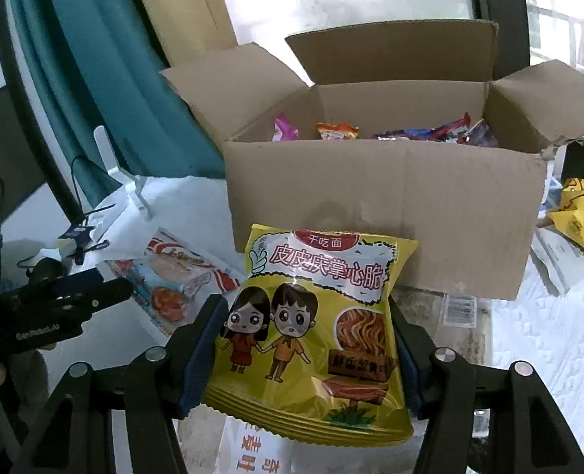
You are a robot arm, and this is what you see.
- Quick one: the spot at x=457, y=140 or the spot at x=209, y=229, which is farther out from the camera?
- The spot at x=209, y=229.
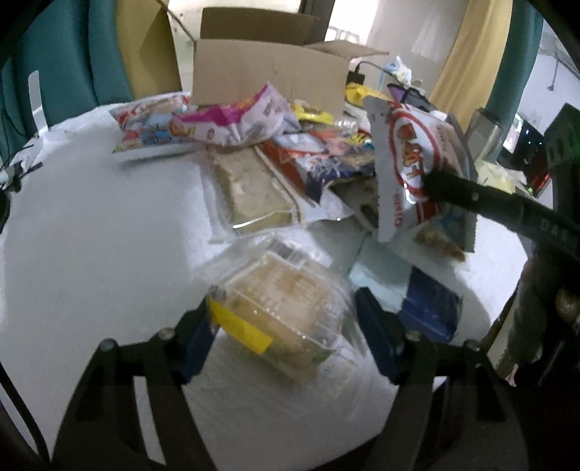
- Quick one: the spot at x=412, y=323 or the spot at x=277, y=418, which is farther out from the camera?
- The spot at x=412, y=323.
